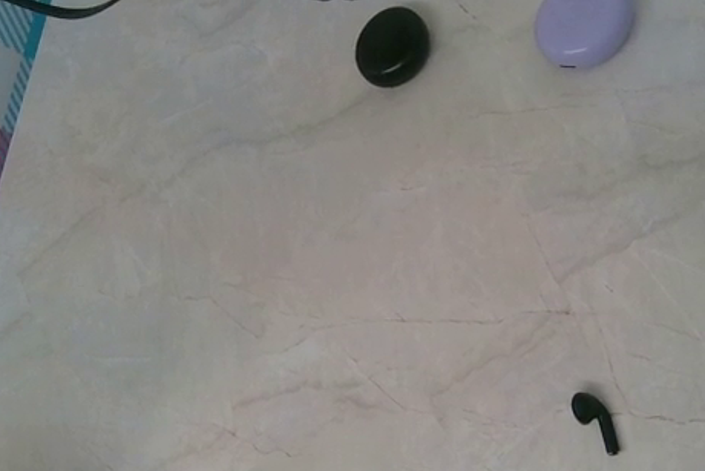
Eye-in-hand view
How wide do my fingers need to spread to hold the black case? Reply in plain English.

Edge to edge, the black case spans 4.9 centimeters.

depth from camera for the black case
Reply in plain English.

The black case is at a depth of 36.5 centimeters.

